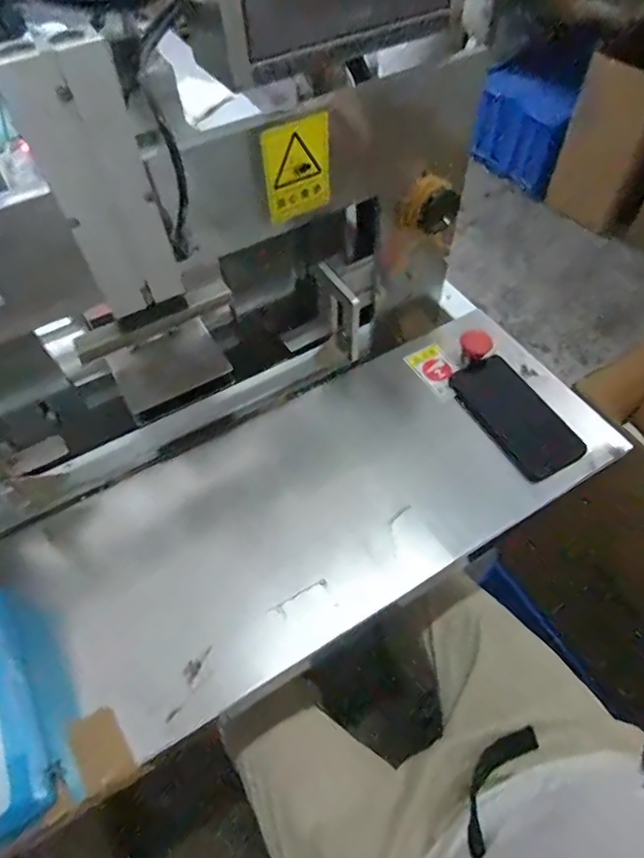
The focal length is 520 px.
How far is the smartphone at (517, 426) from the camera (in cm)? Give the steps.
Edges: (468, 365), (562, 469)
Actual span across the view ≈ 16.3 cm
Span in pixels = √((562 - 468)² + (469 - 365)²) = 140 px
Depth = focal length · actual span / span in pixels = 520 · 16.3 / 140 = 60.5 cm
